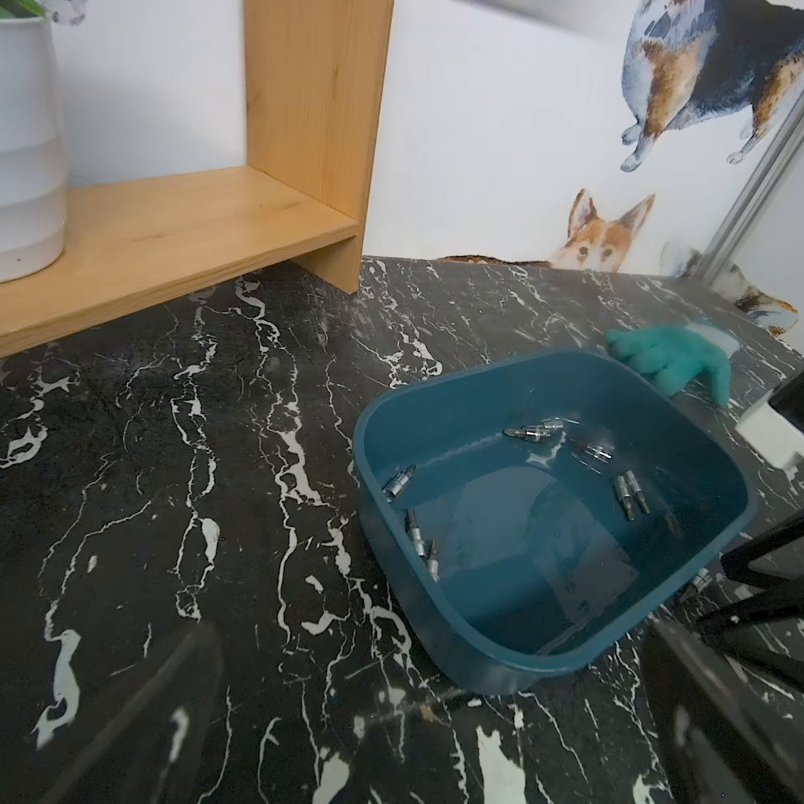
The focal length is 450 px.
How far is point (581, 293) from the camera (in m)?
0.614
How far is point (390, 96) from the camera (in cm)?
48.0
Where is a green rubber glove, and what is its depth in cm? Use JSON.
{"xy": [668, 353], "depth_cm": 50.0}
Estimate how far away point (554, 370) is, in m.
0.359
